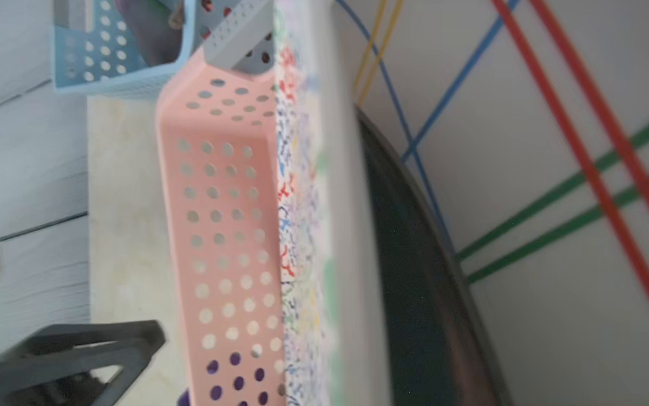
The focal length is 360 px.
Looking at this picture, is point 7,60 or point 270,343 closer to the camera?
point 270,343

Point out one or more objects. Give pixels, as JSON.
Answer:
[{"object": "dark plate", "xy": [426, 324]}]

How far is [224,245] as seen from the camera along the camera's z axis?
0.807ft

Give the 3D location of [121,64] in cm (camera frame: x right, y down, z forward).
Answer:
(-22.3, -14.3, 42.8)

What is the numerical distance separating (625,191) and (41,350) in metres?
0.272

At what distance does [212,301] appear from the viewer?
235mm

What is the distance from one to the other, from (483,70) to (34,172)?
69.5 centimetres

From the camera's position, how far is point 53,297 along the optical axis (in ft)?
2.017

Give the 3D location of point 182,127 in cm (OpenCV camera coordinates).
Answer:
(-8.5, -4.2, 23.0)

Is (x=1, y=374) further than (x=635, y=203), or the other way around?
(x=1, y=374)

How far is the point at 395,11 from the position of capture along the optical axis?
0.335 feet

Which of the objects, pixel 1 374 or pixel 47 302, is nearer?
pixel 1 374

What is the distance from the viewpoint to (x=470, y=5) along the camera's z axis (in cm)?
8.4

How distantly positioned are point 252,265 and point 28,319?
0.544m

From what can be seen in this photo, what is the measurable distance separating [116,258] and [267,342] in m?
0.389

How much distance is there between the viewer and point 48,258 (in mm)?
608

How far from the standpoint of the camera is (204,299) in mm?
231

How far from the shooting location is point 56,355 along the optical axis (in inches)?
7.94
